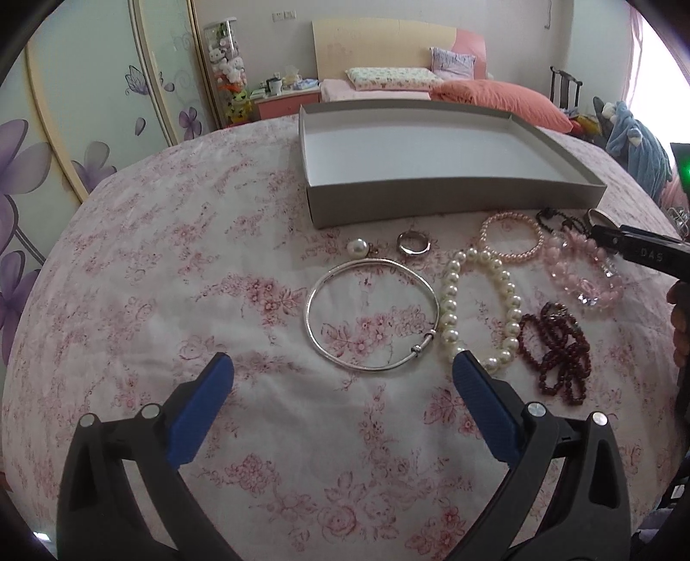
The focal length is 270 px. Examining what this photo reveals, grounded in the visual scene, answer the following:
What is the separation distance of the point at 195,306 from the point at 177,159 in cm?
28.6

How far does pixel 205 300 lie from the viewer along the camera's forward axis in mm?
149

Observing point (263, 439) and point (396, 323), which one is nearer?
point (263, 439)

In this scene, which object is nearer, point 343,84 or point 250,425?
point 250,425

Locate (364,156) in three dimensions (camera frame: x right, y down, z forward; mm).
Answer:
(20, -122, 240)

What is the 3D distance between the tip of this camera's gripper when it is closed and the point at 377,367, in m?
0.020

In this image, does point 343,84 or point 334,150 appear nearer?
point 334,150

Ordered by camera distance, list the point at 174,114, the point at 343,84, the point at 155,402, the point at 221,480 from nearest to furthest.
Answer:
the point at 221,480 → the point at 155,402 → the point at 174,114 → the point at 343,84

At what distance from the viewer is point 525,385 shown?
107 mm

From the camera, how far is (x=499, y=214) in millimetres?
181

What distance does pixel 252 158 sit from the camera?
0.856 ft

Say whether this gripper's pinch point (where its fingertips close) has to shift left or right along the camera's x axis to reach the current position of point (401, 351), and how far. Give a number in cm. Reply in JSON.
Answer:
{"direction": "right", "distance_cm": 2.8}

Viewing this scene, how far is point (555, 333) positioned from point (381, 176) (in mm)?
183

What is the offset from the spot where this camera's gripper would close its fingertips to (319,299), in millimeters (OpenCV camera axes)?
(-13, -25, 17)

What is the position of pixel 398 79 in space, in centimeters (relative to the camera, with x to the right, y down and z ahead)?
(36.4, -134.9, 136.7)

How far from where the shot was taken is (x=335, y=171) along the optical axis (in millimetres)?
225

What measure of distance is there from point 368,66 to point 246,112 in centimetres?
102.2

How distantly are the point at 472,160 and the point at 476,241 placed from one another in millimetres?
130

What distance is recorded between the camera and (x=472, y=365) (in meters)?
0.092

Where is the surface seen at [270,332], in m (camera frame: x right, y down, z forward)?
(-0.039, 0.027, 0.135)

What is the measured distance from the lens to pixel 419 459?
9.3 cm

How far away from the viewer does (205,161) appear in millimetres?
276

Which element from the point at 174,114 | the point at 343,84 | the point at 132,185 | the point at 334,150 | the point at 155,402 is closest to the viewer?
the point at 155,402

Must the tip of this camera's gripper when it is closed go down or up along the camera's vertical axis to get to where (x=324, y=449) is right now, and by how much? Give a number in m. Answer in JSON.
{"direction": "down", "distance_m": 0.038}

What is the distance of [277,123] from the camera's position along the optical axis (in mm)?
331

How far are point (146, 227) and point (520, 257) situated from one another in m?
0.324

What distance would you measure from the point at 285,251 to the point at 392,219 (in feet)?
0.255
